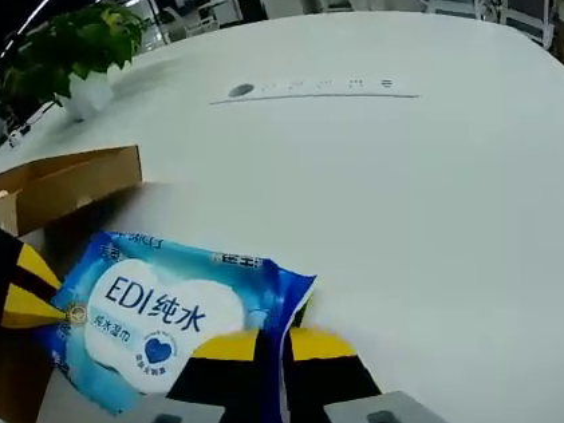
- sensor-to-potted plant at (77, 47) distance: 413 millimetres
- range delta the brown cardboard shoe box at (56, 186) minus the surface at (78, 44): -243 millimetres
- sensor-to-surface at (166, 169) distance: 301 millimetres
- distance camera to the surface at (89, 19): 408 millimetres
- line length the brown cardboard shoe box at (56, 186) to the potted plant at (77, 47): 494 millimetres
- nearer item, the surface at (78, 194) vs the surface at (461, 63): The surface at (78, 194)
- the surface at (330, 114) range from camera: 303 millimetres
